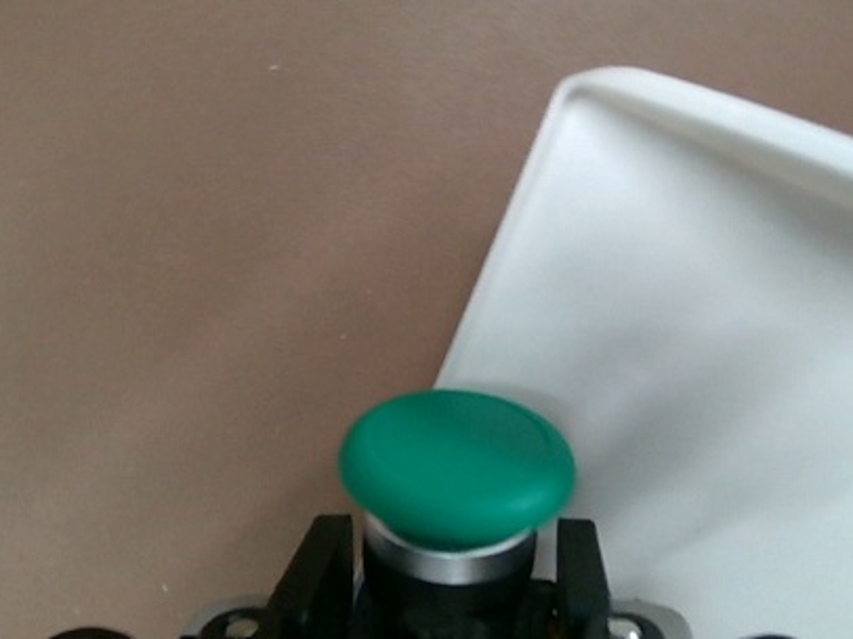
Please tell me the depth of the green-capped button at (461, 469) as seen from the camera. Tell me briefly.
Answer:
The estimated depth of the green-capped button at (461, 469) from the camera is 5.0 in.
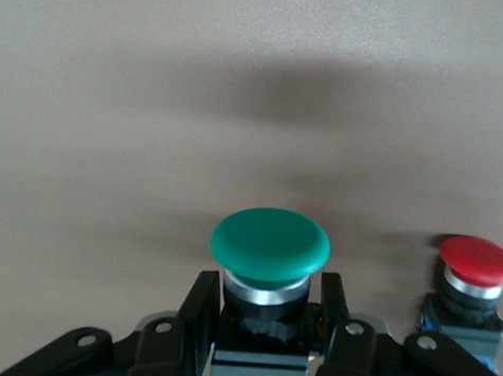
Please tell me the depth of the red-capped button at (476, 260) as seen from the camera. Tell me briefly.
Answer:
The estimated depth of the red-capped button at (476, 260) from the camera is 8.0 in.
